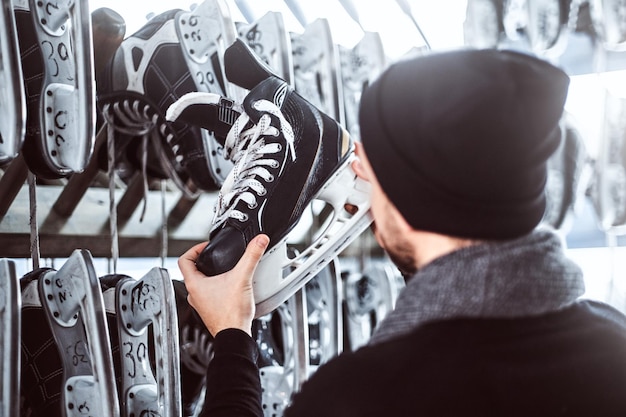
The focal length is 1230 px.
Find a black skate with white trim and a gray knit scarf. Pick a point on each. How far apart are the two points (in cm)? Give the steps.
Black skate with white trim: pixel (279, 180), depth ≈ 149.8 cm
Gray knit scarf: pixel (488, 285), depth ≈ 117.3 cm
Difference in the image plane ≈ 23.5 cm
Depth difference = 149.8 − 117.3 = 32.5 cm
Straight-line distance = √(difference in the image plane² + depth difference²) = √(23.5² + 32.5²) = 40.1 cm
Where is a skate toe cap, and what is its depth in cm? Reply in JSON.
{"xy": [222, 252], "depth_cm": 142.6}
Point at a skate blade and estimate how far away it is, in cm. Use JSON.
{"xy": [321, 247], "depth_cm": 161.0}
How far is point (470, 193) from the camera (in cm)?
117.1
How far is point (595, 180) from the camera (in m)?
2.381
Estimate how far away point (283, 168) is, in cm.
150.1
